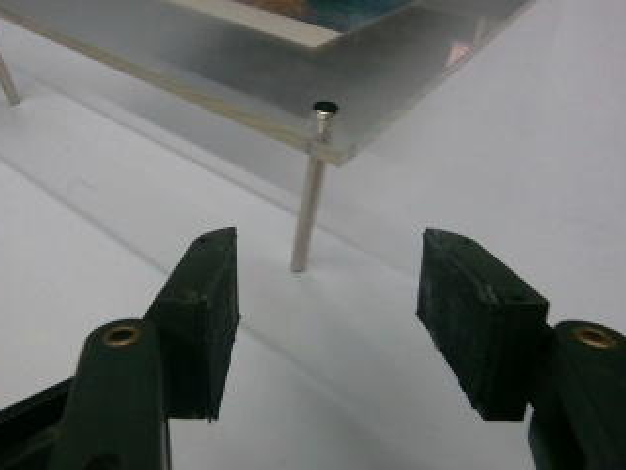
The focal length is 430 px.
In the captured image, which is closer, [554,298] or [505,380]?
[505,380]

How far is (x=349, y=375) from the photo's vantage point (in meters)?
0.146

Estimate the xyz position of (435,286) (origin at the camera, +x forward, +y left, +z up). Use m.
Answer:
(0.091, -0.026, -0.011)

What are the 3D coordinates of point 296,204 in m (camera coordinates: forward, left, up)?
(0.194, 0.008, 0.014)

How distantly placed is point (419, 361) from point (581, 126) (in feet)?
0.536

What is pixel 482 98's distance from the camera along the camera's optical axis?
24.3 cm

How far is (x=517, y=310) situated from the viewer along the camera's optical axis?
0.069 metres

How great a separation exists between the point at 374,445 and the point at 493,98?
0.647ft

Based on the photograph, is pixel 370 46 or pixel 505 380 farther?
pixel 370 46

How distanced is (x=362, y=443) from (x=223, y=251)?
0.083m

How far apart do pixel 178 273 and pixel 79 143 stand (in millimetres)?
186

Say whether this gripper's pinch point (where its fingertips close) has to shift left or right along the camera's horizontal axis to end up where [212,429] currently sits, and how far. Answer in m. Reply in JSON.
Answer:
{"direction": "left", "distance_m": 0.036}

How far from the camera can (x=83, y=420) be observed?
0.050 metres

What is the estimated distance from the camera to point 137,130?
230 mm

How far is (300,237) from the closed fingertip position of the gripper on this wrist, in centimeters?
4.8

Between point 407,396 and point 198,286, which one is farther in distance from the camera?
point 407,396

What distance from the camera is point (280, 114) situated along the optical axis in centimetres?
12.7

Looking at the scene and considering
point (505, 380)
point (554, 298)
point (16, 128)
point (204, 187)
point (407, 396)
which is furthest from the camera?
point (16, 128)

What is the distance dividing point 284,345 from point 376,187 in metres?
0.088

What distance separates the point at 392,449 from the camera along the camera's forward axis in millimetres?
131

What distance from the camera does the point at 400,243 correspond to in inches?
7.08

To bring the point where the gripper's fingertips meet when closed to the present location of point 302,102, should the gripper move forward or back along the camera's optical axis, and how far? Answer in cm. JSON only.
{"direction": "forward", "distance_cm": 2.1}

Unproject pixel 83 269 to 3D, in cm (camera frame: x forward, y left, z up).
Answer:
(17.2, 9.6, -1.4)

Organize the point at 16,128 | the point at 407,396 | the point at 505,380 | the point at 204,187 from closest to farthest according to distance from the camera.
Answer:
the point at 505,380 < the point at 407,396 < the point at 204,187 < the point at 16,128

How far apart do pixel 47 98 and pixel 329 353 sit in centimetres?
23.1

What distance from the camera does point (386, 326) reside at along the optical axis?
0.515 feet

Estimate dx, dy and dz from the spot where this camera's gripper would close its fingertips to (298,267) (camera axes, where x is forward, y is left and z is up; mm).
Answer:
(58, 9, -7)
